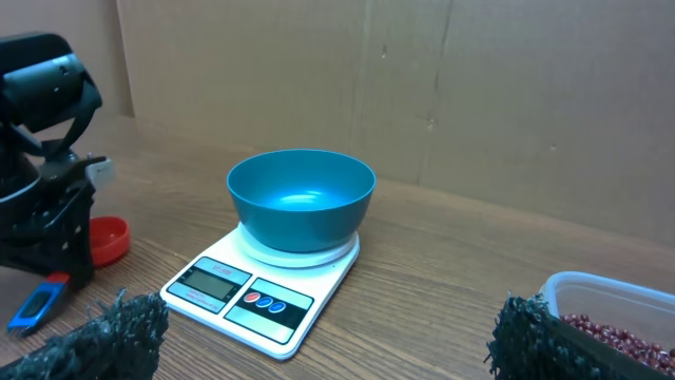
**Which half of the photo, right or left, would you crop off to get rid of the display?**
left

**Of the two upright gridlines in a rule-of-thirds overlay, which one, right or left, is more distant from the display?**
right

